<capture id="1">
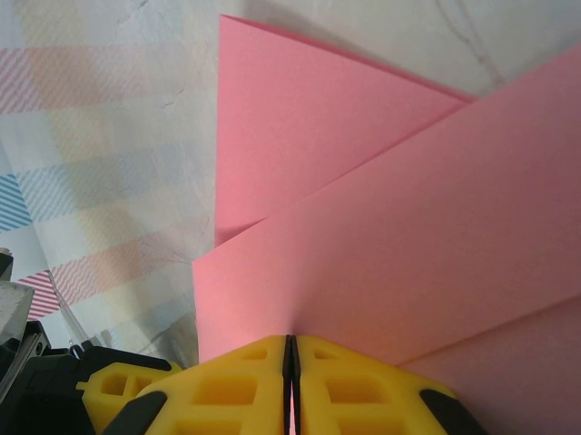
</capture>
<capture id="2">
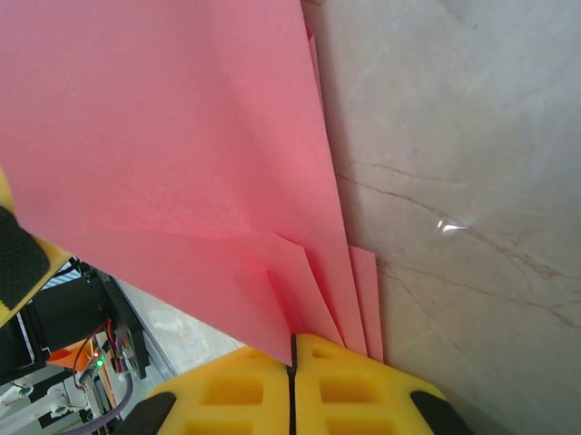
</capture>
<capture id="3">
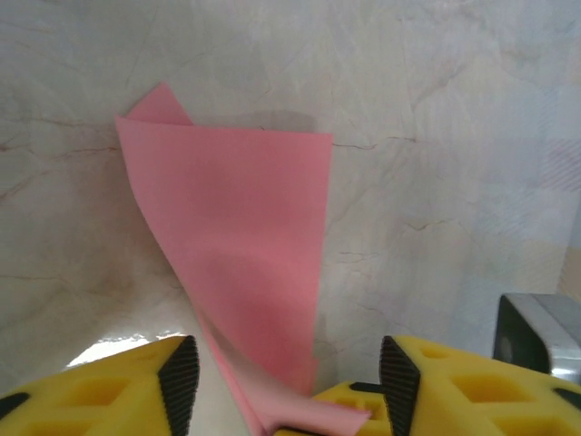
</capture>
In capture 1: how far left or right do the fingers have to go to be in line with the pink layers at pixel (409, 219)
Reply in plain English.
1.8 centimetres to the right, more or less.
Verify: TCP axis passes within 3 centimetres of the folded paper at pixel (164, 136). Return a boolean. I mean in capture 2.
False
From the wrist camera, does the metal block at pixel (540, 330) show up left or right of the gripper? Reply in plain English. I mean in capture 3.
My answer: right.
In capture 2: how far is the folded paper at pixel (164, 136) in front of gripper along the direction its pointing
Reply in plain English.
1.2 centimetres in the pointing direction.
